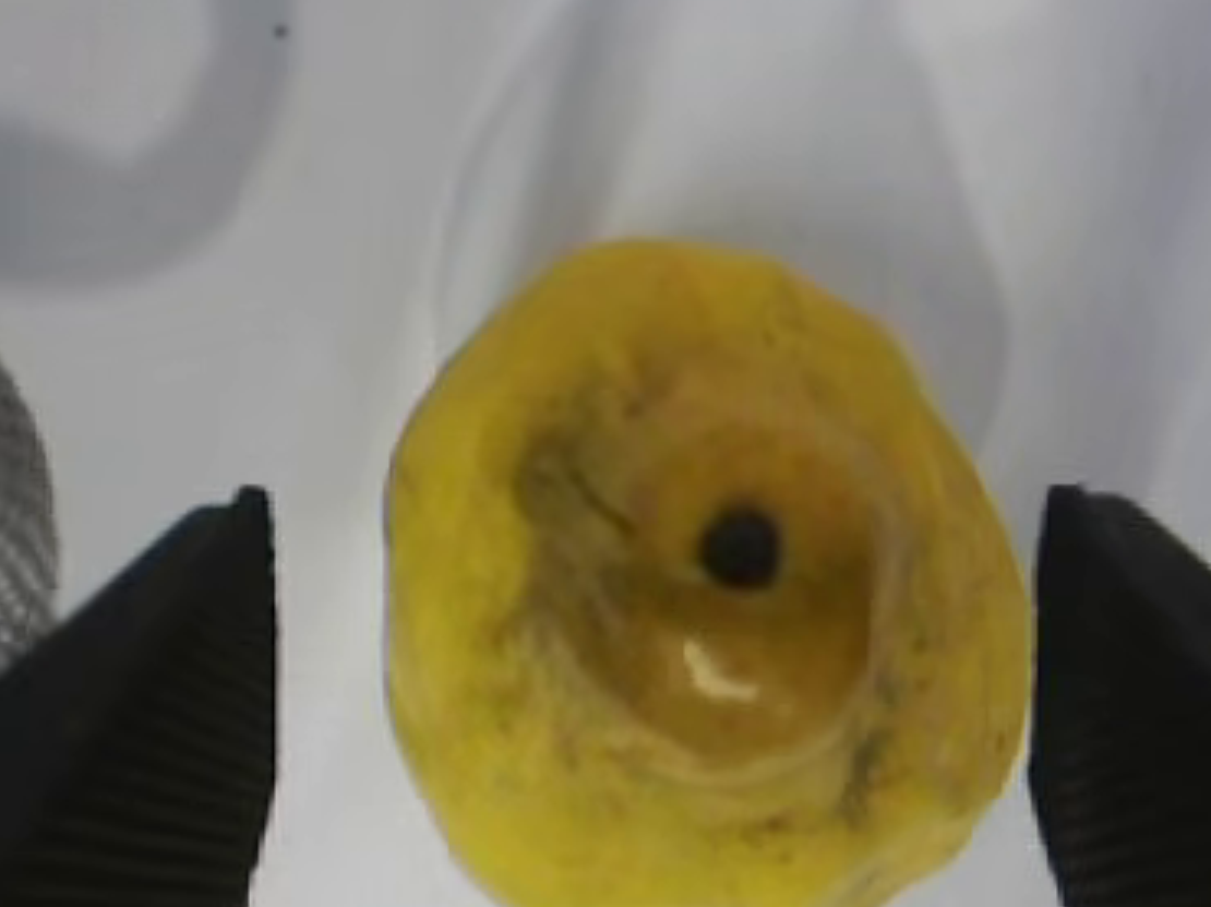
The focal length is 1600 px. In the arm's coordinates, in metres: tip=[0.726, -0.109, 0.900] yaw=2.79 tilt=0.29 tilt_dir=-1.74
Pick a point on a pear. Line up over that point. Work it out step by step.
Pear: at (708, 591)
Spot straight below the gripper: (654, 559)
Offset right in the picture ≈ 0.005 m
Offset up in the picture ≈ -0.002 m
Picture right, in the arm's axes = (cos(yaw), sin(yaw)) = (cos(2.79), sin(2.79)) = (-0.939, 0.344)
Picture up, in the arm's axes = (-sin(yaw), cos(yaw)) = (-0.344, -0.939)
Move = offset right × picture right + offset up × picture up = 0.005 × (-0.939, 0.344) + (-0.002) × (-0.344, -0.939) = (-0.004, 0.004) m
New position = tip + move = (0.726, -0.109) + (-0.004, 0.004) = (0.722, -0.105) m
Length of the move = √((-0.004)² + 0.004²) = 0.006 m
Lined up already (within 0.02 m)? 0.006 < 0.02, so yes
